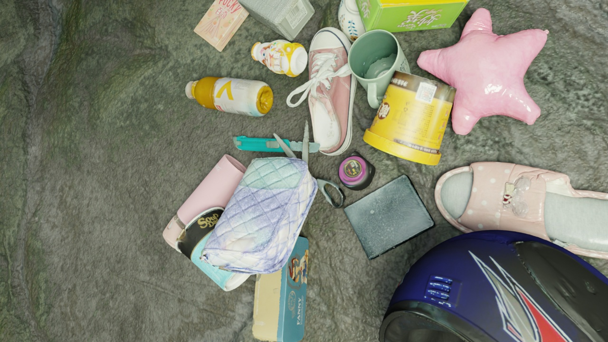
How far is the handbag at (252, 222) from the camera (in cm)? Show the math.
Edges: (295, 157), (235, 271)
True size across the line of sight ≈ 20.2 cm
Apparent size = √((295 - 235)² + (271 - 157)²) = 129 px
Focal length ≈ 440 px
Depth = focal length · true size / apparent size = 440 · 20.2 / 129 = 68.9 cm
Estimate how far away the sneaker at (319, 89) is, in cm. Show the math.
Edges: (332, 27), (321, 152)
True size across the line of sight ≈ 21.9 cm
Apparent size = √((332 - 321)² + (152 - 27)²) = 125 px
Depth = focal length · true size / apparent size = 440 · 21.9 / 125 = 77.1 cm
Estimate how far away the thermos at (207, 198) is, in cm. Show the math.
Edges: (240, 162), (170, 245)
True size across the line of sight ≈ 20.9 cm
Apparent size = √((240 - 170)² + (245 - 162)²) = 109 px
Depth = focal length · true size / apparent size = 440 · 20.9 / 109 = 84.4 cm
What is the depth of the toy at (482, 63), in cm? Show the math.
Edges: (417, 58), (535, 58)
True size across the line of sight ≈ 17.5 cm
Apparent size = 535 - 417 = 118 px
Depth = focal length · true size / apparent size = 440 · 17.5 / 118 = 65.3 cm
